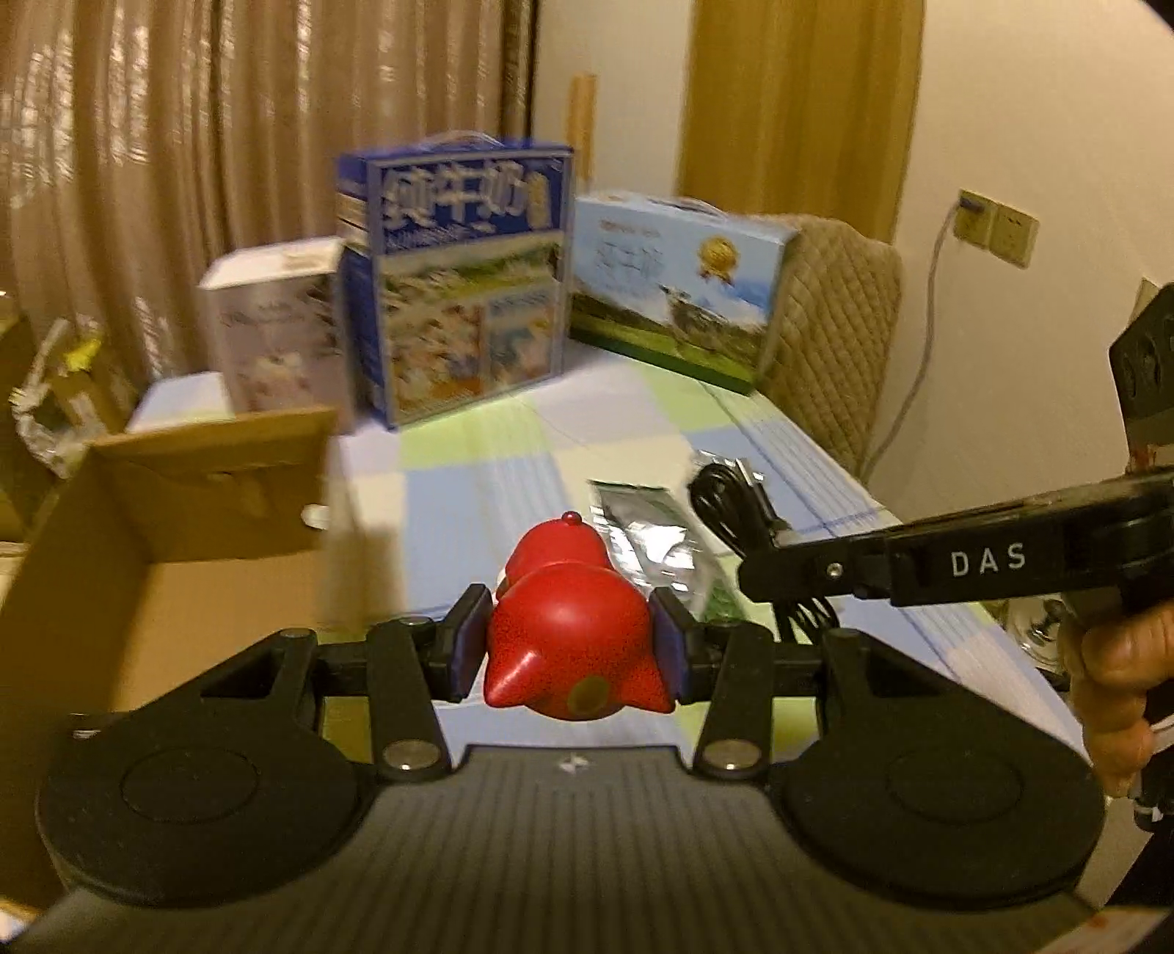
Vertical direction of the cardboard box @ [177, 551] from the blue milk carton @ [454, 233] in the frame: down
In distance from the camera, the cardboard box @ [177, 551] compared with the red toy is farther.
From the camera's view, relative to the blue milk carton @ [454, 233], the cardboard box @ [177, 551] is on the left.
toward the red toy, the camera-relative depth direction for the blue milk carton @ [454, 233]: closer
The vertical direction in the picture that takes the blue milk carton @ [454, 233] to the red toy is down.
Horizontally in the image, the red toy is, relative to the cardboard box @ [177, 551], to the right.
